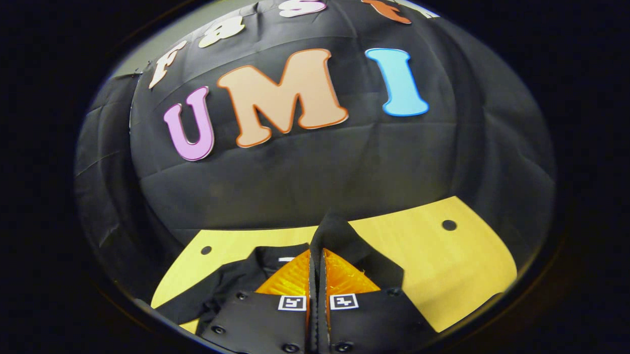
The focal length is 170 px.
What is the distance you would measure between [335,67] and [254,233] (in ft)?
2.202

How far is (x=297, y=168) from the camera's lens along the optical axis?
0.503 m

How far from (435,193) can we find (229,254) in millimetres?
770

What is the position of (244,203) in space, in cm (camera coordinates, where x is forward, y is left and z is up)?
(55.6, 25.6, -10.5)

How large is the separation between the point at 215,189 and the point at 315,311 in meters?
0.616

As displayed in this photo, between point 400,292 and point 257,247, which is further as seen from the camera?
point 257,247

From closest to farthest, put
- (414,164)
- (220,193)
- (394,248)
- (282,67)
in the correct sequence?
(394,248)
(282,67)
(414,164)
(220,193)

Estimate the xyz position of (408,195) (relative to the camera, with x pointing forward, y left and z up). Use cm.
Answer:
(51.4, -33.0, -6.6)

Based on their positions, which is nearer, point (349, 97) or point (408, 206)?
point (349, 97)

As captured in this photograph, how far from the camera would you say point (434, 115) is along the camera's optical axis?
42.0cm

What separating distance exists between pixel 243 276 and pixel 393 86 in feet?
2.423

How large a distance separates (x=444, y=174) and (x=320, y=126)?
49.0cm

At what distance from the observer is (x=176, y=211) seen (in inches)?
22.22

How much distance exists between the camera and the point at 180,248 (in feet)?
2.222

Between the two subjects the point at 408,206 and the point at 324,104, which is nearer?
the point at 324,104

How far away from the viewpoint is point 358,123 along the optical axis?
451mm

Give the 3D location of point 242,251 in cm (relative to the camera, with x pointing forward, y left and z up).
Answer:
(43.5, 22.9, -26.0)

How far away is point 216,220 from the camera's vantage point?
1.944 feet

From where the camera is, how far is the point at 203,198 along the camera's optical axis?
1.833 feet

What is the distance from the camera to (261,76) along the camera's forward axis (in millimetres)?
394

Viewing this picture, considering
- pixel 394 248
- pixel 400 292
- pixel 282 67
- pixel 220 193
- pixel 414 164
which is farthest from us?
pixel 220 193

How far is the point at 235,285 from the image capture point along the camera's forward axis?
0.278 meters

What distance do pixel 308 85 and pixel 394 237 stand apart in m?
0.528
